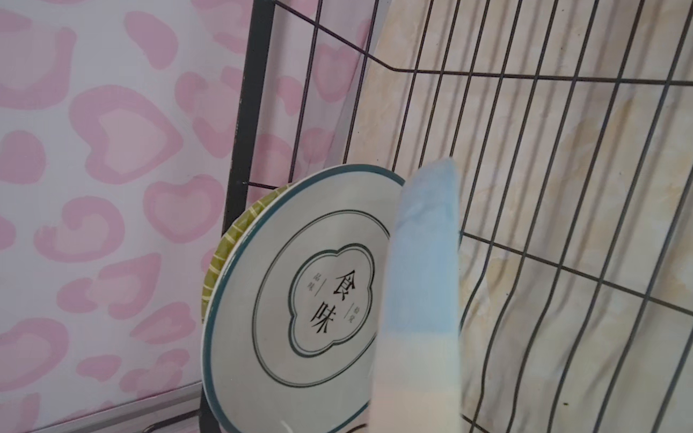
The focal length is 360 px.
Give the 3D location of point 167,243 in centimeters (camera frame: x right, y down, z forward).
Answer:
(-17.1, 2.7, 38.1)

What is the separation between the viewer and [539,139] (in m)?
0.261

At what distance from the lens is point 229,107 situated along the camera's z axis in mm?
363

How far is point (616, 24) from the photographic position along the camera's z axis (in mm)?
230

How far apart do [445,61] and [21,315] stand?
15.93 inches

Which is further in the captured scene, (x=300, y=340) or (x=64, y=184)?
(x=64, y=184)

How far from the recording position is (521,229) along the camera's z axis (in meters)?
0.266

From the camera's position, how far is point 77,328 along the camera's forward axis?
14.29 inches

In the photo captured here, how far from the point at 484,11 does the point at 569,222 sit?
174 millimetres

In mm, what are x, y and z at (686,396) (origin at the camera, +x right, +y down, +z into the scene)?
(211, 104, 187)

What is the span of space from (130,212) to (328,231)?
0.202 m

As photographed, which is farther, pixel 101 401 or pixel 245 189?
pixel 101 401

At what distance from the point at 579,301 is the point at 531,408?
0.289 feet

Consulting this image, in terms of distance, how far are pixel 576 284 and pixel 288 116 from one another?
0.312m

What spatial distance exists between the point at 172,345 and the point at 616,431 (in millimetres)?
440

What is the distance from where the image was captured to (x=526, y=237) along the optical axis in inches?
10.36

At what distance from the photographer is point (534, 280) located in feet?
0.841

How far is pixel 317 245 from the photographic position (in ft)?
0.816

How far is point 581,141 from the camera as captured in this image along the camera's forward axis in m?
0.240

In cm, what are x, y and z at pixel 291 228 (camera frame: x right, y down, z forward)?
(-3.2, 0.8, 22.8)

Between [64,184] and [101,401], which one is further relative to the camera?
[101,401]

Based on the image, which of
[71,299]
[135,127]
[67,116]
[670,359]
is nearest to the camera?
[670,359]

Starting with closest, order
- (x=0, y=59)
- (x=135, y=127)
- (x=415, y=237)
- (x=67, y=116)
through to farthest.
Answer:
(x=415, y=237)
(x=0, y=59)
(x=67, y=116)
(x=135, y=127)
